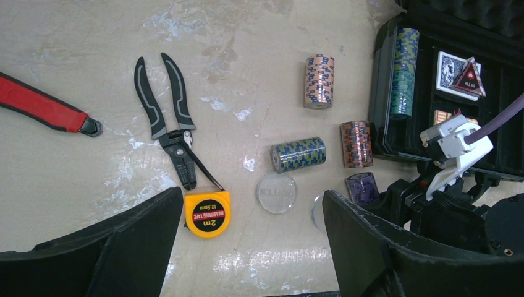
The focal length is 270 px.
Q1. Is the orange tape measure near <207, 213> on the left or right of the gripper as seen in the photo?
A1. Left

Q2. What distance separates the orange tape measure near <207, 213> from the camera?
A2. Roughly 330 millimeters

